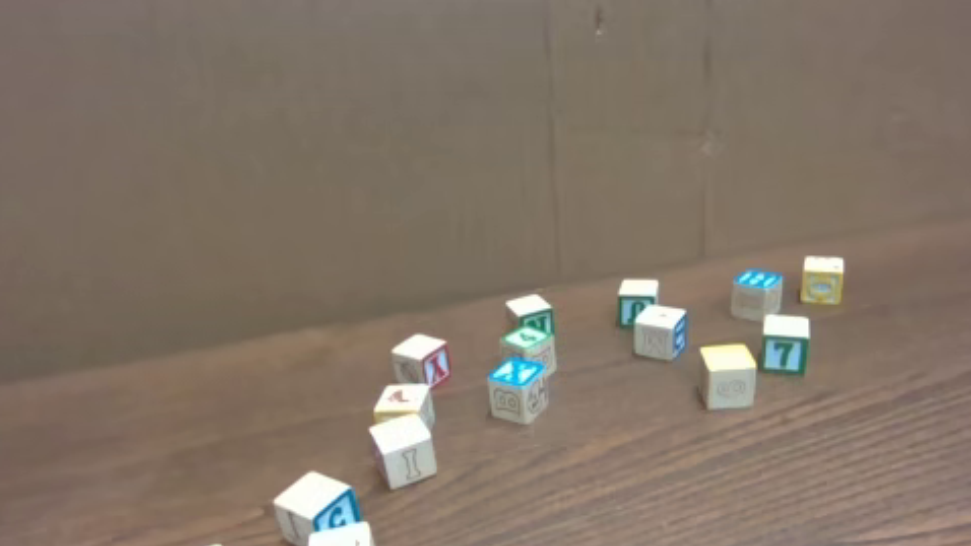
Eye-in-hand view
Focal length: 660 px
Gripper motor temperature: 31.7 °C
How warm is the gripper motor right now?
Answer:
31.7 °C
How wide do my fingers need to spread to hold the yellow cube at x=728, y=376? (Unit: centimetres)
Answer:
4 centimeters
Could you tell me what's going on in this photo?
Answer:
A bunch of small toy blocks with letters, numbers and pictures on them are scattered across a brown wood-grain surface in front of a plain brownish backdrop.
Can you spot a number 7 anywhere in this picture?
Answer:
Yes, there's a green-framed 7 on one of the blocks at the right.
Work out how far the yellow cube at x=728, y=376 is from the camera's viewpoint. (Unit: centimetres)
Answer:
42 centimeters
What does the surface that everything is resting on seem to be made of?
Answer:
It looks like brown wood, or something with a wood-grain finish.
